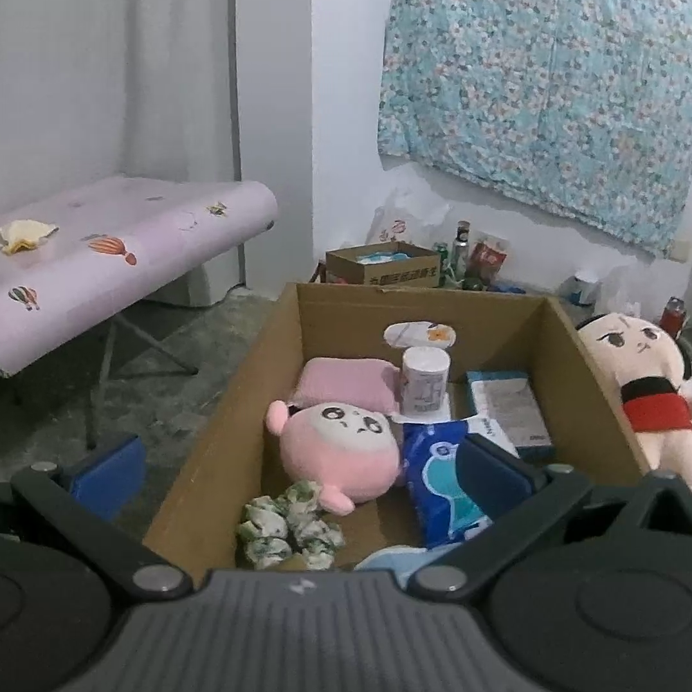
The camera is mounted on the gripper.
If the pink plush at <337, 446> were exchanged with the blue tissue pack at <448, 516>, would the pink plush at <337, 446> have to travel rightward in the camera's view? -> yes
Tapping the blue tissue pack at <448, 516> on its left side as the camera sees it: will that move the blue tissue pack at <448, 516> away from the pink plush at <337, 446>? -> yes
